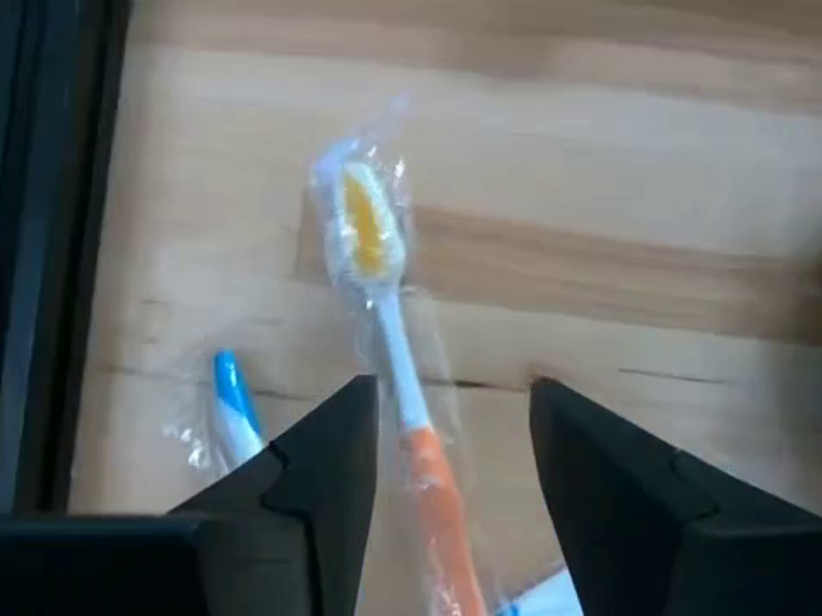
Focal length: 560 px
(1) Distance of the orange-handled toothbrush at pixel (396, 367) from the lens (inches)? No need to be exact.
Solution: The orange-handled toothbrush at pixel (396, 367) has a depth from the camera of 5 in.
